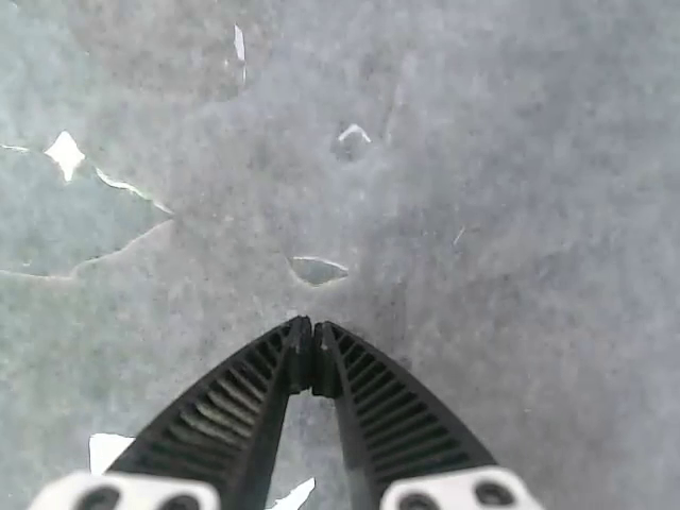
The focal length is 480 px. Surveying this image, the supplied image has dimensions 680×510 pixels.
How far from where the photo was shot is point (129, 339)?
137 millimetres

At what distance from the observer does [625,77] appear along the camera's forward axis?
137mm

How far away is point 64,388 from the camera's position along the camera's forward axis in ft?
0.45

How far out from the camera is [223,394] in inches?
3.90

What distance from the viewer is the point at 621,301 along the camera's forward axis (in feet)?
0.43

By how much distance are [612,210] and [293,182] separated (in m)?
0.09

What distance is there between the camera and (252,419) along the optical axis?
93 millimetres

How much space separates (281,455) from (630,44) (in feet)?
0.50

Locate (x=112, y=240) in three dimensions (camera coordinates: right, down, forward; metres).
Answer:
(-0.064, -0.002, 0.140)

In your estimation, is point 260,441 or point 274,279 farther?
point 274,279

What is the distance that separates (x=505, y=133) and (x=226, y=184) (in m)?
0.08

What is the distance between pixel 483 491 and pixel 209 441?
0.05 metres

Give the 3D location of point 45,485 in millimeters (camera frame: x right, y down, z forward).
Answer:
(-80, 65, 134)

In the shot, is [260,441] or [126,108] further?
[126,108]

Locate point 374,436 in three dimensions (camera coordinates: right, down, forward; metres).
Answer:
(0.007, 0.034, 0.089)

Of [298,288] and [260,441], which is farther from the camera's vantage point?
[298,288]

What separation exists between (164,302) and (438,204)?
8.3 cm

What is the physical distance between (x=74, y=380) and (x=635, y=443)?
0.502ft

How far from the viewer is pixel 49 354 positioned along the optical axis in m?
0.14

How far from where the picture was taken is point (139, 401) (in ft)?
0.44

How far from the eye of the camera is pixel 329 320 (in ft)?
0.44
